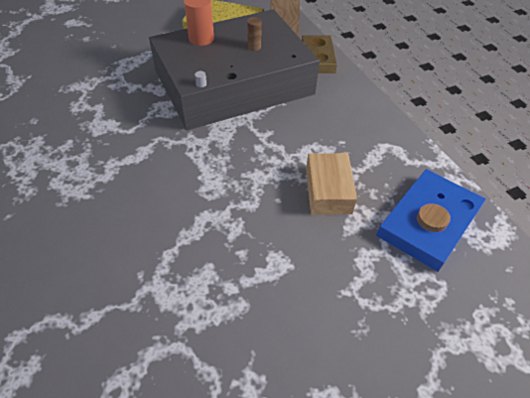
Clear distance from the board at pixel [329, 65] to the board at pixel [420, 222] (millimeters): 222
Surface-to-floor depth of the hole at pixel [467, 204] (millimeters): 4
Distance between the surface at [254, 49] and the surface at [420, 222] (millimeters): 314
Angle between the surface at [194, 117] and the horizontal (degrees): 90
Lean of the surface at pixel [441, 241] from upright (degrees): 90
